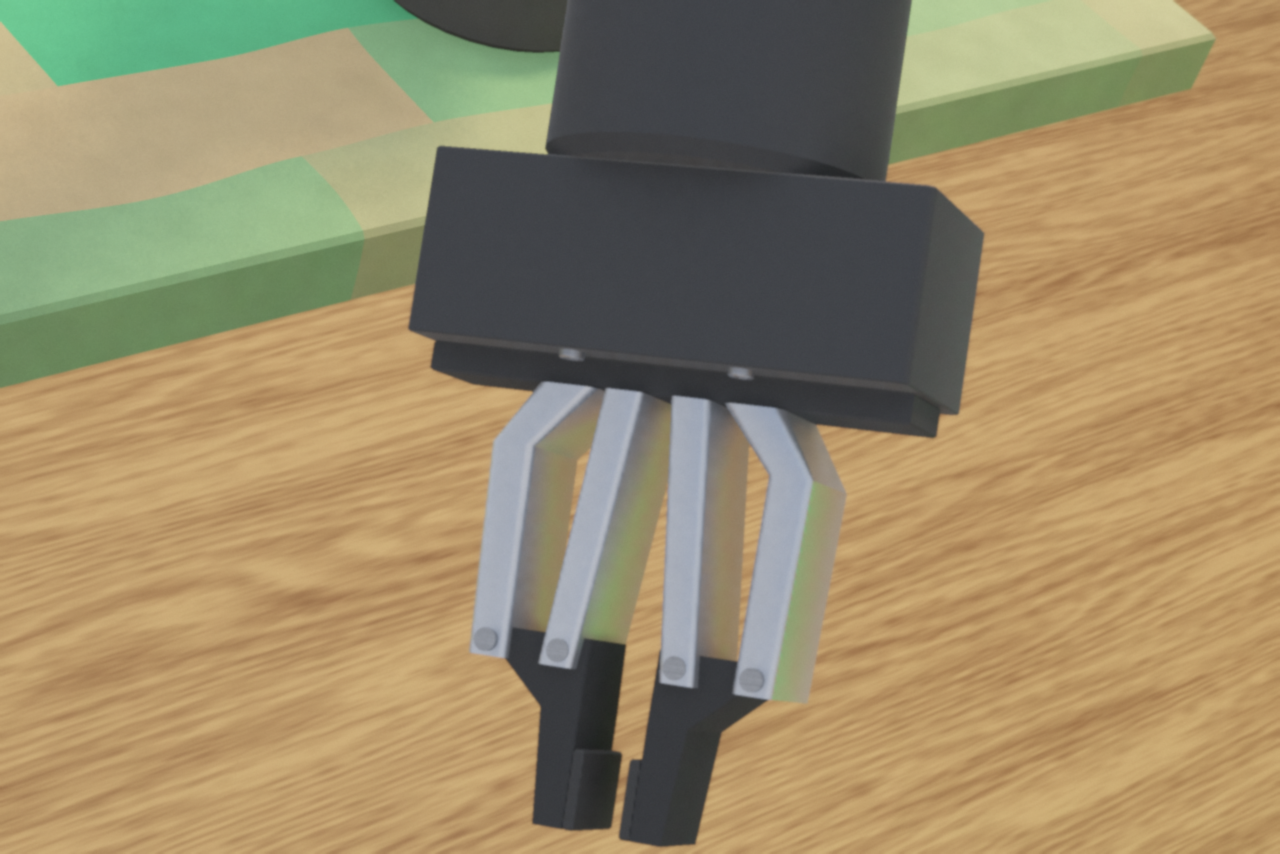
[INFO] range the surface at <1041, 746> to the surface at <24, 285>: 1.40 m
[INFO] depth at the surface at <443, 641>: 1.94 m
[INFO] depth to the surface at <766, 219>: 0.47 m
[INFO] nearer to lens (the surface at <540, 719> / the surface at <24, 285>): the surface at <540, 719>
[INFO] the surface at <986, 774> z distance from camera: 1.99 m
